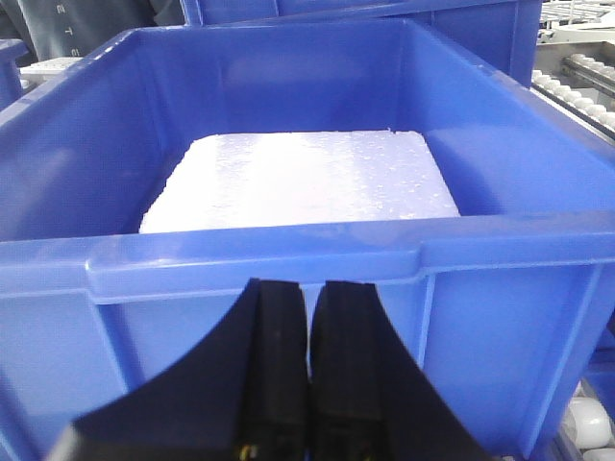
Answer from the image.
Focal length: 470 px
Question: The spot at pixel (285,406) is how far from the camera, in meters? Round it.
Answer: About 0.08 m

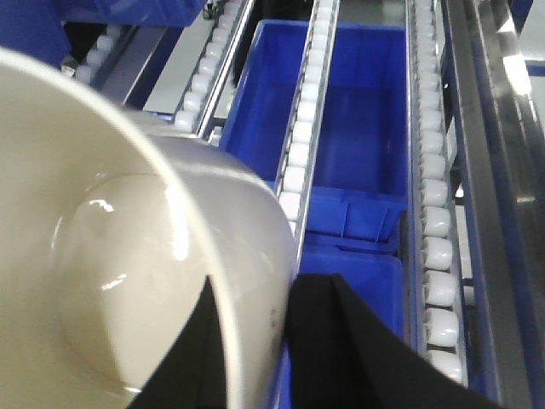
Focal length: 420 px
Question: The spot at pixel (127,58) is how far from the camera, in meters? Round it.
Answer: About 0.57 m

